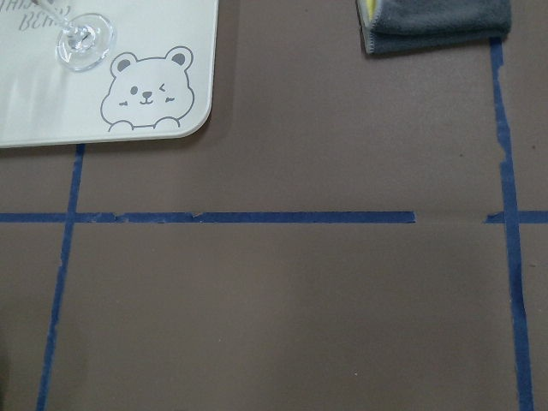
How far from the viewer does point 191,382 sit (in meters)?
0.334

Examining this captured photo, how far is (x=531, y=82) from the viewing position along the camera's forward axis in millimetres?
332

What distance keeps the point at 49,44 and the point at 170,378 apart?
0.386 m

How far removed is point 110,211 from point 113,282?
0.068 meters

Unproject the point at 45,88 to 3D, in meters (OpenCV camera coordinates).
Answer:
(-0.252, -0.127, 0.434)

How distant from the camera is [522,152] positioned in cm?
32.1

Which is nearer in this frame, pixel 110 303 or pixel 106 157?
pixel 110 303

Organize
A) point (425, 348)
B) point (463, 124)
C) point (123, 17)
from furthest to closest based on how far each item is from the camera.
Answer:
1. point (123, 17)
2. point (463, 124)
3. point (425, 348)

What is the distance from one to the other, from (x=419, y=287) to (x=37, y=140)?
39.9cm

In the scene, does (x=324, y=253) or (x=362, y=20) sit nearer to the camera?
(x=324, y=253)

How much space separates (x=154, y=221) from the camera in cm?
37.4

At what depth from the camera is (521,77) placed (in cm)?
33.4

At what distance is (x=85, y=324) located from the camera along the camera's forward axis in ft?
1.197

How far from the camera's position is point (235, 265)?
34.8 centimetres

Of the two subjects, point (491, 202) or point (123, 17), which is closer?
point (491, 202)

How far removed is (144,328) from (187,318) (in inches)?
1.62

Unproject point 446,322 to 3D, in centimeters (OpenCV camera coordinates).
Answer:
(13.2, 9.1, 30.5)

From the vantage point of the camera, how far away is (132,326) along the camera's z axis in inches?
13.99

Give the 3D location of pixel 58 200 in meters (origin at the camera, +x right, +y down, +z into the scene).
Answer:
(-0.219, -0.003, 0.401)

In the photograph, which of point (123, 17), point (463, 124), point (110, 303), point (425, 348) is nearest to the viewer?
point (425, 348)

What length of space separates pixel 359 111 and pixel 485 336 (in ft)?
0.687

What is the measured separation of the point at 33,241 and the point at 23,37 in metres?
0.245

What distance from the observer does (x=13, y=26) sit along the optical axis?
466mm
